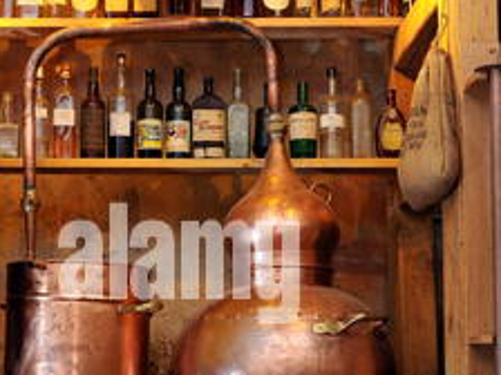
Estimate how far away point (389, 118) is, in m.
3.467
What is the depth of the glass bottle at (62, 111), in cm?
348.8
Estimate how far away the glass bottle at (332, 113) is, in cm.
346.3
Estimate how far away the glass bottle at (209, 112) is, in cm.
339.8
